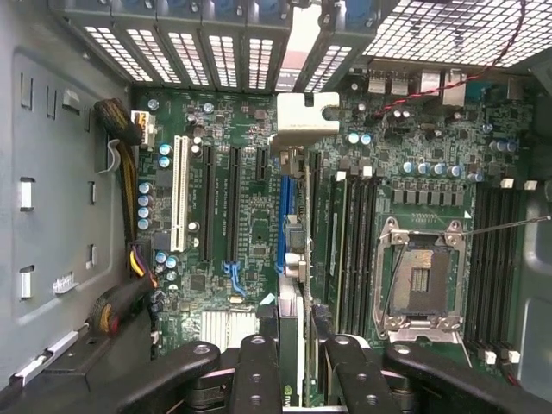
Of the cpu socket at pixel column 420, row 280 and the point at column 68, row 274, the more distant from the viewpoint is the cpu socket at pixel column 420, row 280.
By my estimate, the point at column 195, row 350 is 3.8 inches from the camera.
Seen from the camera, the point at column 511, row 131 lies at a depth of 11.1 inches.
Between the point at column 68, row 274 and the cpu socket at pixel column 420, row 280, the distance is 10.0 inches.
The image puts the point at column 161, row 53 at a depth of 7.6 inches.
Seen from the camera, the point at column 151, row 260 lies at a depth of 10.1 inches.
